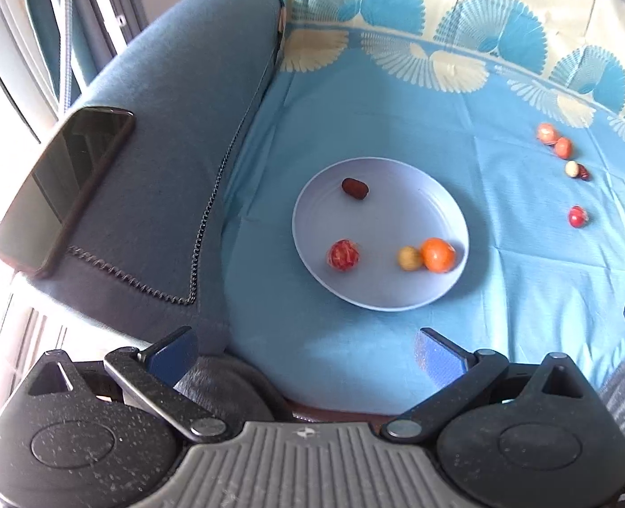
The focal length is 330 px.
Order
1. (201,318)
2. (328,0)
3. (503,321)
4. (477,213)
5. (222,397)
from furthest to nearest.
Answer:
(328,0)
(477,213)
(503,321)
(201,318)
(222,397)

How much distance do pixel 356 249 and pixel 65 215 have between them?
0.886 ft

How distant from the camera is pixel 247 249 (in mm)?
359

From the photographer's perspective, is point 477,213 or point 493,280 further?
point 477,213

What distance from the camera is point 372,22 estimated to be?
1.785ft

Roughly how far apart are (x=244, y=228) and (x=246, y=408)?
0.659 ft

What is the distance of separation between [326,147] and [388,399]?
1.092 ft

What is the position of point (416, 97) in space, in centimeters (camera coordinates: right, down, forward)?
(18.1, -27.0, 51.2)

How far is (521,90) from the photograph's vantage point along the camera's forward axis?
538 mm

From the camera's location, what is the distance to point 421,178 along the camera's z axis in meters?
0.39

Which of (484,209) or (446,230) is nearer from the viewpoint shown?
(446,230)

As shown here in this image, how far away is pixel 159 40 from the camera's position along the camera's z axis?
32.5 centimetres

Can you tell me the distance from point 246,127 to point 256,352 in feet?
1.02

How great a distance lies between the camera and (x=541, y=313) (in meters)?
0.33

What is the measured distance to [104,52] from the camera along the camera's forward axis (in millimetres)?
619

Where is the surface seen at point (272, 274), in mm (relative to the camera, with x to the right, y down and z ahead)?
(-42, 21, 347)

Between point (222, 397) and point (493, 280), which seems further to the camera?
point (493, 280)

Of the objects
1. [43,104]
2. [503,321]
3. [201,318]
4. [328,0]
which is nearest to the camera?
[201,318]

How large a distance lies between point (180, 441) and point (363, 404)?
27.3cm

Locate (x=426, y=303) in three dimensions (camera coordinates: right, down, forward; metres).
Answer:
(0.111, 0.049, 0.310)

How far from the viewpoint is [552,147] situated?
1.518 ft

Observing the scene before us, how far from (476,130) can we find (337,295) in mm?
374

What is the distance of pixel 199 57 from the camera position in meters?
0.34
